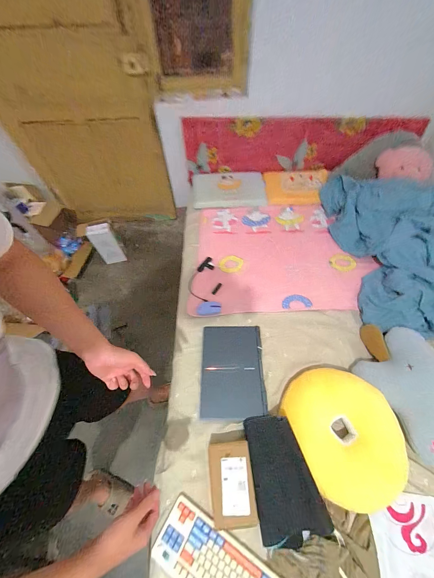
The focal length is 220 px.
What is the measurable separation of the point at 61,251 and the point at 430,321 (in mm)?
2165

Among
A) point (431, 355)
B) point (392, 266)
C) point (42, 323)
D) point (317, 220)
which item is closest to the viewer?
point (42, 323)

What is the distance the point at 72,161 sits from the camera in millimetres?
1460

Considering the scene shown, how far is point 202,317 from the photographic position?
1032 mm

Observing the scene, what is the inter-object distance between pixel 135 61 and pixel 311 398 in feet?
4.872

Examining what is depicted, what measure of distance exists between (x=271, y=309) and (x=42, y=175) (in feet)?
5.616

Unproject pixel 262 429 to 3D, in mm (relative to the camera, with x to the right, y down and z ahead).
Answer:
(157, 482, 763)

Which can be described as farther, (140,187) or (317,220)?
(140,187)

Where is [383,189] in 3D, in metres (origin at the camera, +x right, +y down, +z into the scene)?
(0.847, -0.508, 1.137)

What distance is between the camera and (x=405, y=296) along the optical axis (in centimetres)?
90.3

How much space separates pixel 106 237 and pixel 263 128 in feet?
4.087

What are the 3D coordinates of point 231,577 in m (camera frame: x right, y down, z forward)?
(0.039, 0.776, 0.599)

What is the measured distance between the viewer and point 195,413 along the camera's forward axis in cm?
83.3

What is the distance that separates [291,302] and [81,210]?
1723mm

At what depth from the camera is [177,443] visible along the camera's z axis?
79.7 centimetres

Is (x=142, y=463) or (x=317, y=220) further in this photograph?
(x=317, y=220)

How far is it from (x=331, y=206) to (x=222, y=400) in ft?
3.899

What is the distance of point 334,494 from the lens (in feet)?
2.182

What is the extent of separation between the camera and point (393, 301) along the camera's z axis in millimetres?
913

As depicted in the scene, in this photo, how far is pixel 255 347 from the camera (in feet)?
3.094

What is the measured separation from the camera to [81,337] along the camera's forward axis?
0.444m

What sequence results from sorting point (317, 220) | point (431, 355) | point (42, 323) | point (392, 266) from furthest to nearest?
1. point (317, 220)
2. point (392, 266)
3. point (431, 355)
4. point (42, 323)

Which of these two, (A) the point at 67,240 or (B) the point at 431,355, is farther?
(A) the point at 67,240
